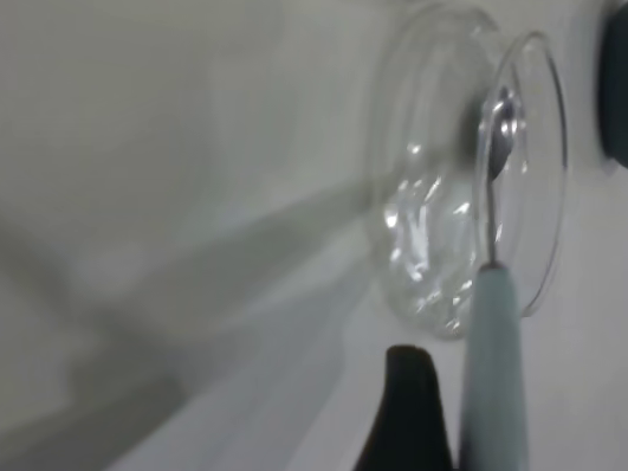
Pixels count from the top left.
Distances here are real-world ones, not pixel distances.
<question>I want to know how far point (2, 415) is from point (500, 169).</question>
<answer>about 7.5 inches</answer>
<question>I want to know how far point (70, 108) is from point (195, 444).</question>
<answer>about 2.5 inches</answer>
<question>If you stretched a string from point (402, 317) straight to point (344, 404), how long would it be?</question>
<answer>about 3.7 inches</answer>
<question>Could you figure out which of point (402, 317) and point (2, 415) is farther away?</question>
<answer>point (402, 317)</answer>
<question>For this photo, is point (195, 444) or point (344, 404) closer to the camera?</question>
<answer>point (344, 404)</answer>
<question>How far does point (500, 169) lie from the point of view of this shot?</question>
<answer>about 9.8 inches</answer>
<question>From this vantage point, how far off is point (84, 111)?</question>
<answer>about 4.2 inches</answer>
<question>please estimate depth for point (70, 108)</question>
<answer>about 4.2 inches</answer>
